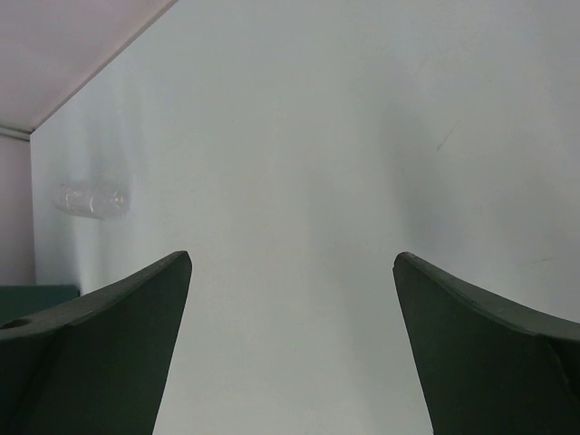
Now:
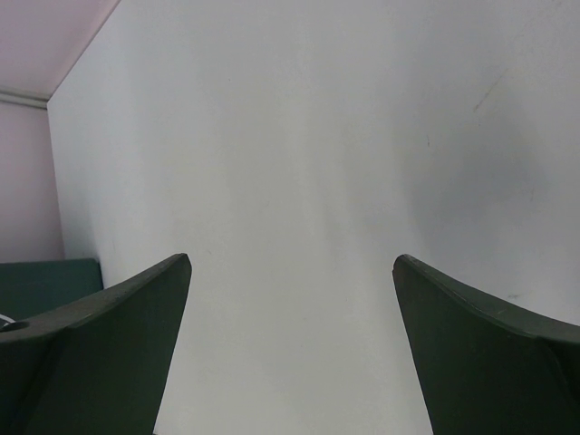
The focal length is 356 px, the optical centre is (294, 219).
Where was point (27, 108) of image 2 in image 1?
[8, 138]
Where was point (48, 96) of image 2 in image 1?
[32, 129]
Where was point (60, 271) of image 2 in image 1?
[41, 295]
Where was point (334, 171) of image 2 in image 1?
[327, 196]
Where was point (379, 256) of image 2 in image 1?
[366, 264]
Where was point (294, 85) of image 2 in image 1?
[293, 127]
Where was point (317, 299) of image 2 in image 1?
[312, 305]
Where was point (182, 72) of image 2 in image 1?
[186, 112]
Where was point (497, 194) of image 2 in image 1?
[456, 210]
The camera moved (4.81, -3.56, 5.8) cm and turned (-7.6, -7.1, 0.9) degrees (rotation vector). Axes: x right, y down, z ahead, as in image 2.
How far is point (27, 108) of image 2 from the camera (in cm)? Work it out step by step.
In image 1: (8, 138)
Lens distortion: small
Without the rotation = (8, 138) rotated by (7.6, 7.1, -0.9) degrees = (64, 100)
Parallax in x = 64 - 27 = 37 px
Pixels from centre = 64 - 294 = -230 px
Depth = (focal length * move right - pixels from centre * move ahead) / parallax = (356 * 4.81 - (-230) * 5.8) / 37 = (1712.36 - (-1334)) / 37 = 3046.36 / 37 = 82.3 cm
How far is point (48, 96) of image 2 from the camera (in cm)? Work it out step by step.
In image 1: (32, 129)
Lens distortion: small
Without the rotation = (32, 129) rotated by (7.6, 7.1, -0.9) degrees = (84, 90)
Parallax in x = 84 - 48 = 36 px
Pixels from centre = 84 - 294 = -210 px
Depth = (focal length * move right - pixels from centre * move ahead) / parallax = (356 * 4.81 - (-210) * 5.8) / 36 = (1712.36 - (-1218)) / 36 = 2930.36 / 36 = 81.4 cm
